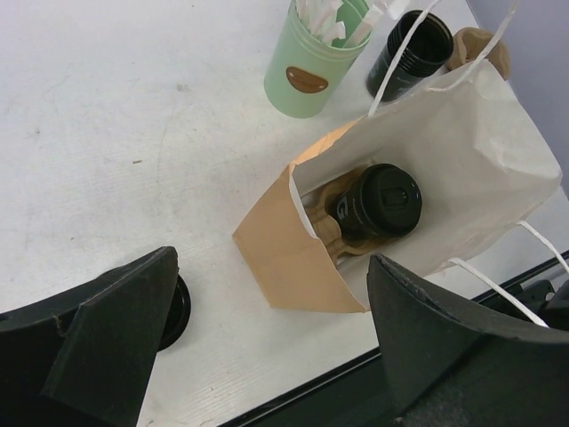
**Determine whether the point at [114, 403] or the point at [58, 190] is closer to the camera.**
the point at [114, 403]

**Determine whether the point at [440, 390] or the point at [152, 222] is closer to the camera.**
the point at [440, 390]

**Need depth of the point at [404, 147] from the camera. A rough figure will do.**
approximately 40 cm

**Estimate the true distance between the point at [152, 222] and the point at [58, 190]. A rough figure will do.**
approximately 12 cm

**If I'm looking through this camera, how far away is the point at [206, 299]? A rough figure will do.**
approximately 44 cm

**More than 20 cm between the camera and the point at [214, 403]?**
yes

**What is the true 3D distance from the point at [440, 390] to the point at [404, 147]? A rough figure will do.**
approximately 36 cm

